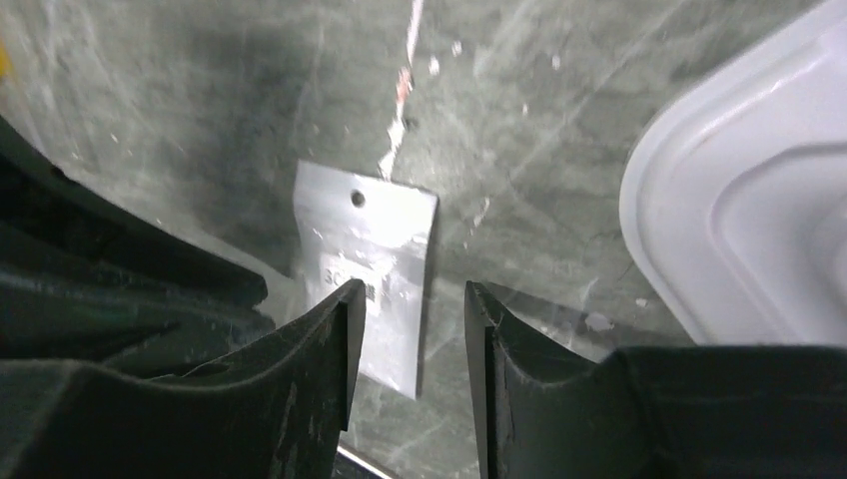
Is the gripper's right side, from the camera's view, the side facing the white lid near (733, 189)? yes
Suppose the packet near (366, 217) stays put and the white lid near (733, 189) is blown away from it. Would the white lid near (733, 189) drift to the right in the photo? yes
